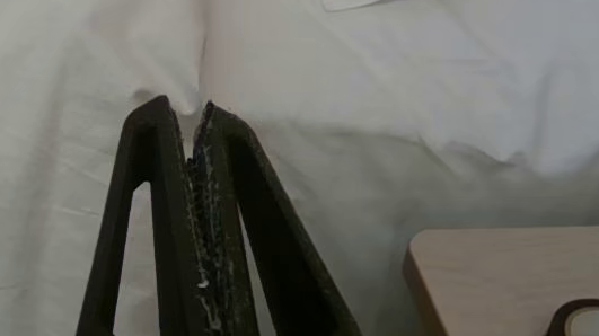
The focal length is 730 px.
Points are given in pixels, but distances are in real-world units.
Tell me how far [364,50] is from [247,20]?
75mm

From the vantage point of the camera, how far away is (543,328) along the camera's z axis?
1.297 feet

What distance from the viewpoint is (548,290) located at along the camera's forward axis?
41.9 centimetres

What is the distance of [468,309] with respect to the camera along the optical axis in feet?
1.307

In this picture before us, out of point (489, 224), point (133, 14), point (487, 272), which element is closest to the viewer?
point (133, 14)

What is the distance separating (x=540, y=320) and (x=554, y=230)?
0.078 m

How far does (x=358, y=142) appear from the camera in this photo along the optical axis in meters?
0.447

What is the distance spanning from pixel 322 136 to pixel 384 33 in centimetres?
8.7

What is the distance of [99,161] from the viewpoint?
0.342 m

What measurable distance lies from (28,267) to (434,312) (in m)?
0.206

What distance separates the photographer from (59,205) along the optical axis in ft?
1.106

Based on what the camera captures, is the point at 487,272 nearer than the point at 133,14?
No

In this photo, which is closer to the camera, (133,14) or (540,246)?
(133,14)

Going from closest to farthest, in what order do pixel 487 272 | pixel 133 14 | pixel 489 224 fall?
pixel 133 14
pixel 487 272
pixel 489 224

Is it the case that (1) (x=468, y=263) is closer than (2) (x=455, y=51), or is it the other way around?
(1) (x=468, y=263)

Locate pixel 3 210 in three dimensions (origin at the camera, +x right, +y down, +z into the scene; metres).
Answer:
(-0.141, 0.020, 0.329)

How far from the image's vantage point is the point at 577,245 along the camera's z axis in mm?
453

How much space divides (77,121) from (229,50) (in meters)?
0.136

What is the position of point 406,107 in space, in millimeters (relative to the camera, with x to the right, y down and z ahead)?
(59, -36, 455)

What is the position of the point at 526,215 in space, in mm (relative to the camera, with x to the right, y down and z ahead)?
(132, 29, 482)

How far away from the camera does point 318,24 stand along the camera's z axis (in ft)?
1.578

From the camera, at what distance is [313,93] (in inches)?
17.53

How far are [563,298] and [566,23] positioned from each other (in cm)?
18.9
